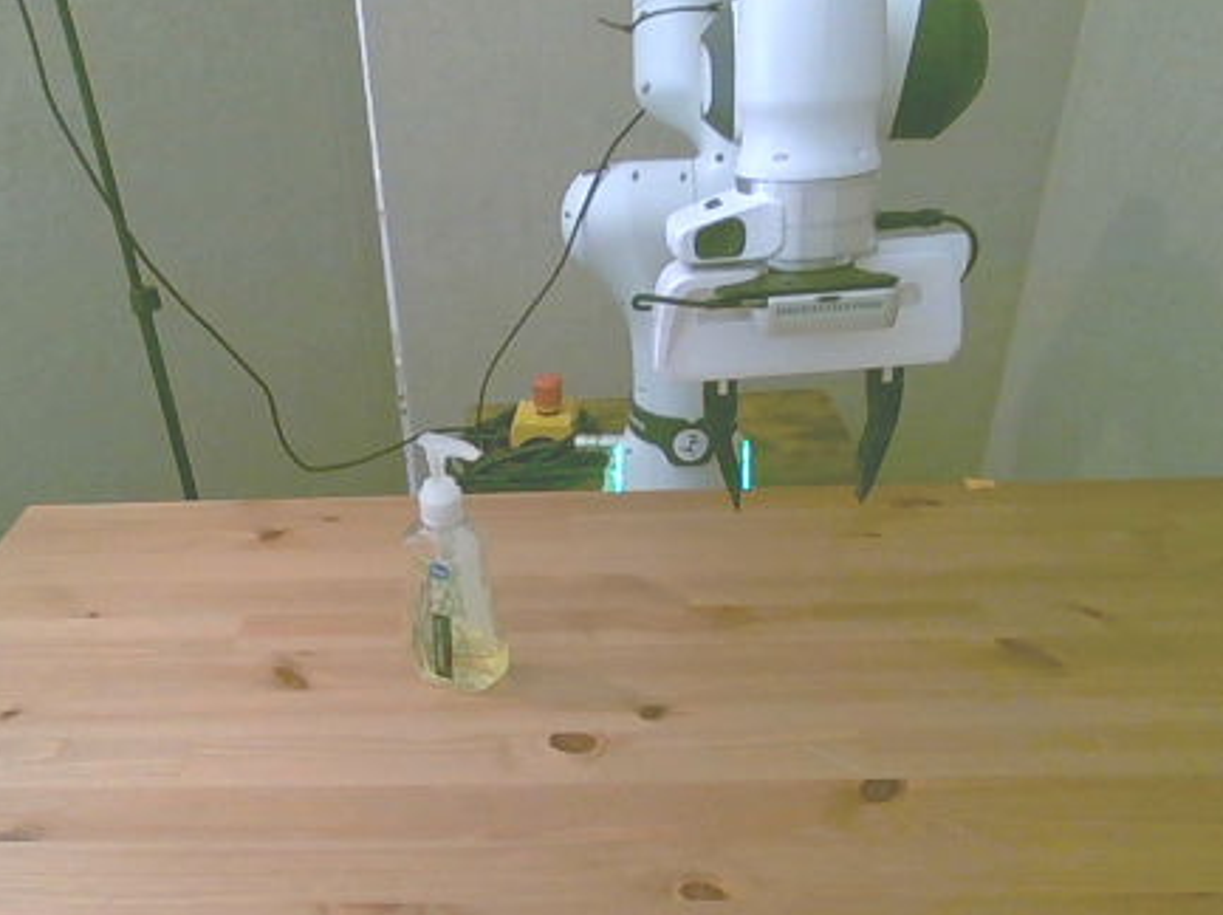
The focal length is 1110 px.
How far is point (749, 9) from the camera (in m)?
0.625
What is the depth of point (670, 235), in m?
0.688
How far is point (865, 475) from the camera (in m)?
0.758
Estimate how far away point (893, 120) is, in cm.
71.3
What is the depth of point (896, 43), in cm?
68.3
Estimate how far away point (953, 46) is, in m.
0.681
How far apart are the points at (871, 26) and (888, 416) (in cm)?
23.9
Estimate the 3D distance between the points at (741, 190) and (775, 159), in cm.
3.2
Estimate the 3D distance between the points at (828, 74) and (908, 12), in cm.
11.9
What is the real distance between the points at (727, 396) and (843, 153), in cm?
16.5
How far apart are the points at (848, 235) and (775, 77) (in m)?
0.099
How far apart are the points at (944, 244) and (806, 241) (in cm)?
10.1
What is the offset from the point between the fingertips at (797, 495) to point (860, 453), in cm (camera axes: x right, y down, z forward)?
3.7, -2.7, -2.0
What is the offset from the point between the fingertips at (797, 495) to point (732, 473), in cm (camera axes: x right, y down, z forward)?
-4.9, -1.4, -1.8
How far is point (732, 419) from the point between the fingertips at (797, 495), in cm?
8.0
